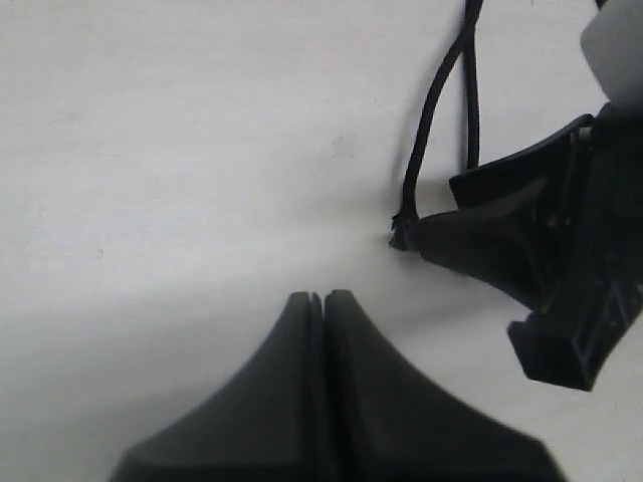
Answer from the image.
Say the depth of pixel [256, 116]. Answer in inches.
10.7
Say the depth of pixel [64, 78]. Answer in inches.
9.6
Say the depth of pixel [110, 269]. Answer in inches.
9.4
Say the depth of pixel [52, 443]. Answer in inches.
8.8
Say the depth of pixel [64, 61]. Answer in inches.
9.6
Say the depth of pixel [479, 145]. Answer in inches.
12.3
